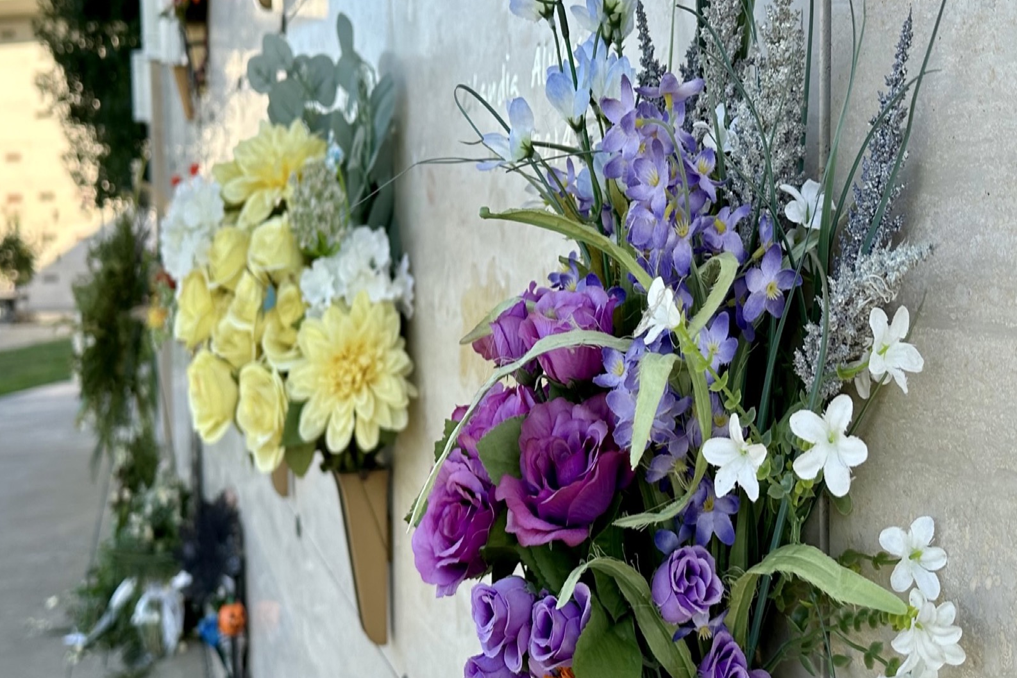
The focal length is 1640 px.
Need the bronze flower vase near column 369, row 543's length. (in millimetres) 172 millimetres.
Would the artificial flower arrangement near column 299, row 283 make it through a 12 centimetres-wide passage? No.
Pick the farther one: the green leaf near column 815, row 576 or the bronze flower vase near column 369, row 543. The bronze flower vase.
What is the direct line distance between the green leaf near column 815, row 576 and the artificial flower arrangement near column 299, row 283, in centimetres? 76.1 centimetres.
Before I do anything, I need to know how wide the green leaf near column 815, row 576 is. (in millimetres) 21 millimetres.
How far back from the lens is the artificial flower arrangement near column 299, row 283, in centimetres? 154.1 centimetres.
